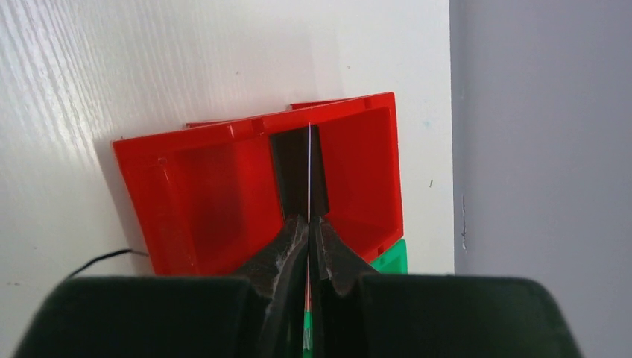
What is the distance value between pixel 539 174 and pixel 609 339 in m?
0.24

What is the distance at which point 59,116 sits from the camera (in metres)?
0.17

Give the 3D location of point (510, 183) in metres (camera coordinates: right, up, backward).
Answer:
(0.298, -0.009, -0.483)

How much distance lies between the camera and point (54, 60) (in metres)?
0.16

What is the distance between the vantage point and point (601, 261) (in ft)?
1.38

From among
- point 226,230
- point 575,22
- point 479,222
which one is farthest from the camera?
point 479,222

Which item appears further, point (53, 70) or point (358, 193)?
point (358, 193)

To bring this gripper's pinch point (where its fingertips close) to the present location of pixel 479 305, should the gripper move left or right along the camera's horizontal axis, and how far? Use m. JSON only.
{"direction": "right", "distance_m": 0.019}

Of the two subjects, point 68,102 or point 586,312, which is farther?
point 586,312

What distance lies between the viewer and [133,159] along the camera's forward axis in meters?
0.16

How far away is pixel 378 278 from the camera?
0.03 meters

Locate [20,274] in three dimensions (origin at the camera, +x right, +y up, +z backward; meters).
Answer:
(-0.150, -0.050, -0.163)

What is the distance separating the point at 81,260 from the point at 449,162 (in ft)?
1.52

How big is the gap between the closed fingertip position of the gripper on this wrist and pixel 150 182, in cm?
8.4

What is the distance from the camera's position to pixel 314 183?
0.29 metres

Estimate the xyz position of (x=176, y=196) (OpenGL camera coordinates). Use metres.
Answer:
(-0.073, -0.010, -0.170)

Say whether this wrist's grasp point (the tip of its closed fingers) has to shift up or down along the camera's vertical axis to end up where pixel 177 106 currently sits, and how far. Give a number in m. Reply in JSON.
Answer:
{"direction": "up", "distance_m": 0.064}

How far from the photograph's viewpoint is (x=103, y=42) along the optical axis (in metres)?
0.18

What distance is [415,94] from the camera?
40.5cm

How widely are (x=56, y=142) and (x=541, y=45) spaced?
0.52 m

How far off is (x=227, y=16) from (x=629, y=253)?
53.2 centimetres

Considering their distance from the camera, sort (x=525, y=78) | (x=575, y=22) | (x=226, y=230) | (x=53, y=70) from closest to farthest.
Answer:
(x=53, y=70) → (x=226, y=230) → (x=575, y=22) → (x=525, y=78)

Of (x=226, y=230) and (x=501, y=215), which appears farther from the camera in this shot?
(x=501, y=215)

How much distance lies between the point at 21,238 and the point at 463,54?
0.53 metres

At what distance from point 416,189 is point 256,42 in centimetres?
28.7

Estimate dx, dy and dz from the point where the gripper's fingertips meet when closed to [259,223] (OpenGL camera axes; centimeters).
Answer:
(-4.1, -1.9, -11.0)

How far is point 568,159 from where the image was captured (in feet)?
1.38
